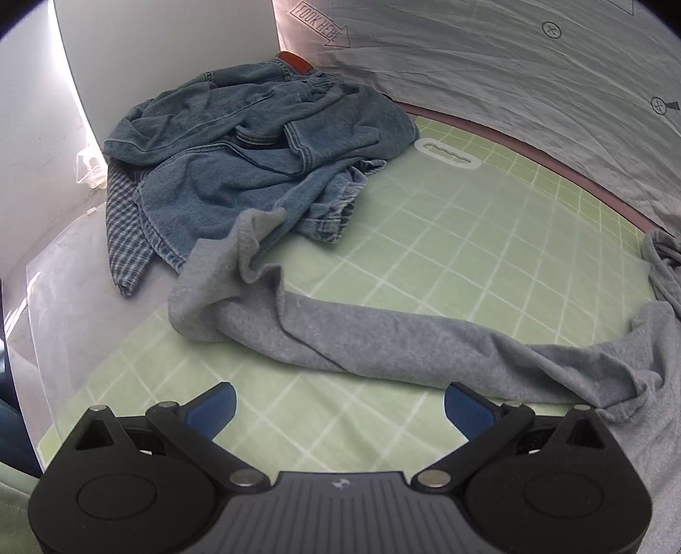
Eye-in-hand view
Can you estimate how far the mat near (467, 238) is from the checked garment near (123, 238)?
13.7 inches

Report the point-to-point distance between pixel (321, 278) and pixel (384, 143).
8.3 inches

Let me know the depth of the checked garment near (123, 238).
10.5 inches

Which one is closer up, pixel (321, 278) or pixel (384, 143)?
pixel (321, 278)

